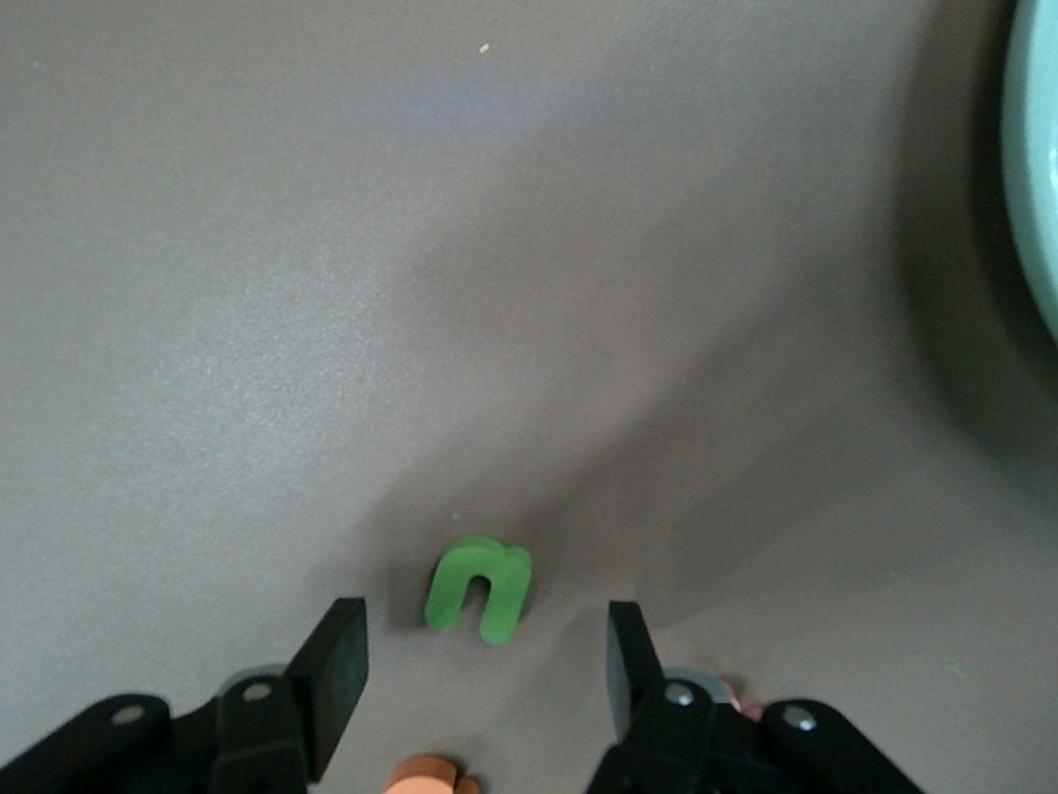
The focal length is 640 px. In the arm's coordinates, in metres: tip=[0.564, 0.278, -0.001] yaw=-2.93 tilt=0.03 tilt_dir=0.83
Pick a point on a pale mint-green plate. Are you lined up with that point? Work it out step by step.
Pale mint-green plate: at (1030, 83)
Spot straight below the gripper: (490, 632)
Offset right in the image: about 0.106 m
Offset up in the image: about 0.122 m
Image right, in the arm's axes = (cos(yaw), sin(yaw)) = (cos(-2.93), sin(-2.93)) = (-0.978, -0.210)
Image up, in the arm's axes = (-sin(yaw), cos(yaw)) = (0.210, -0.978)
Move = offset right * image right + offset up * image up = 0.106 * (-0.978, -0.210) + 0.122 * (0.210, -0.978) = (-0.078, -0.142) m
Goal = tip + move = (0.564, 0.278) + (-0.078, -0.142) = (0.486, 0.136) m
Distance to move = sqrt((-0.078)^2 + (-0.142)^2) = 0.162 m
Lined up (within 0.02 m)? 0.162 >= 0.02, so no
